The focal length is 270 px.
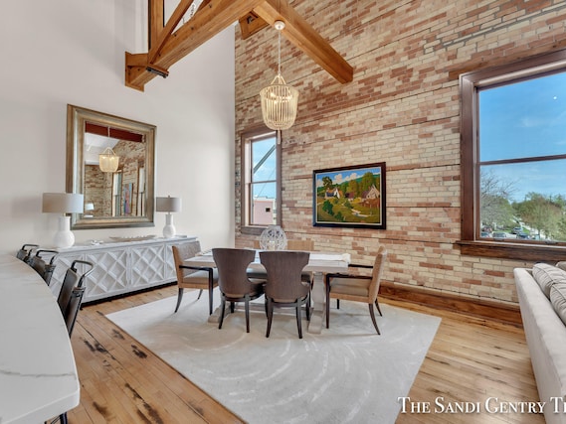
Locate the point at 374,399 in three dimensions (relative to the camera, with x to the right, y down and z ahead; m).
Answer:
(0.62, 1.28, 1.81)

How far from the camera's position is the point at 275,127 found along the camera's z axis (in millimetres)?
3401

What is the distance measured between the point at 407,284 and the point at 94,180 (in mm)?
4777

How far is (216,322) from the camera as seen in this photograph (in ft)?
9.96

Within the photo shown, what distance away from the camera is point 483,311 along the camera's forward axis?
310cm

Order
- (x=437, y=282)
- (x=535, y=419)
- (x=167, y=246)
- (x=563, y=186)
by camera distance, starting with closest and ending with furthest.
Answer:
(x=535, y=419) → (x=563, y=186) → (x=437, y=282) → (x=167, y=246)

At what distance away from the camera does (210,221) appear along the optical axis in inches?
221

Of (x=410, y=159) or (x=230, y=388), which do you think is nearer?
(x=230, y=388)

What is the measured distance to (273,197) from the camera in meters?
5.52

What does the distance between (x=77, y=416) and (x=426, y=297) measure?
3656 mm

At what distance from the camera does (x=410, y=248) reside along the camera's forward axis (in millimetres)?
3698

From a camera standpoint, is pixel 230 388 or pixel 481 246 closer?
pixel 230 388

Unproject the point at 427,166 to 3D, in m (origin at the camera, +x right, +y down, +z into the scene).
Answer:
(1.93, -0.61, 3.53)

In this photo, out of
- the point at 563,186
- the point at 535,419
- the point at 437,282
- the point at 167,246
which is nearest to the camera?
the point at 535,419

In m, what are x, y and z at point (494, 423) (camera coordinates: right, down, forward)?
(1.31, 1.30, 1.62)

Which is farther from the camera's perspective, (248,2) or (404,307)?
(404,307)

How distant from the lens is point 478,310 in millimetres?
3134

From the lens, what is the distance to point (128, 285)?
3.96m

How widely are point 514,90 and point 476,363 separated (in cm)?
303

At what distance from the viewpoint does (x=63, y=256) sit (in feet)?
11.1

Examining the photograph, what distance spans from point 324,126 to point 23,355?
4.50 metres

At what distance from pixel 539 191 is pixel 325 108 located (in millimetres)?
3103

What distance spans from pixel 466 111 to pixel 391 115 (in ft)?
3.05
